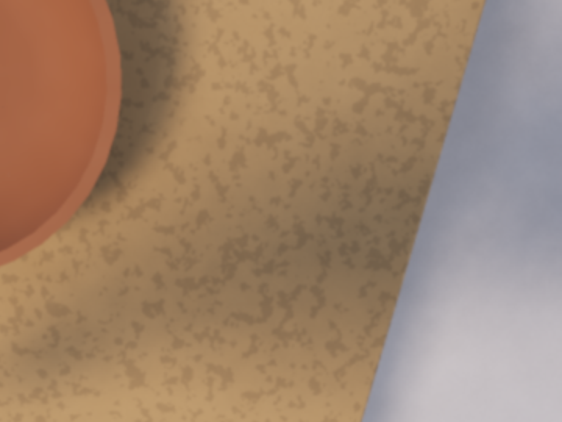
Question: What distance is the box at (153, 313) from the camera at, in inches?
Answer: Depth: 6.7 in.

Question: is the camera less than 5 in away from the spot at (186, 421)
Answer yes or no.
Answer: No

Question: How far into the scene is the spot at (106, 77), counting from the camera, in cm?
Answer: Roughly 14.0 cm.

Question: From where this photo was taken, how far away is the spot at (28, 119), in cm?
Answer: Around 15.4 cm.

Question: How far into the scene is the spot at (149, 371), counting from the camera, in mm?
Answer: Looks like 172 mm.

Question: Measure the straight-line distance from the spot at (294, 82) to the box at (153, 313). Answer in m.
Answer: The distance is about 0.066 m.

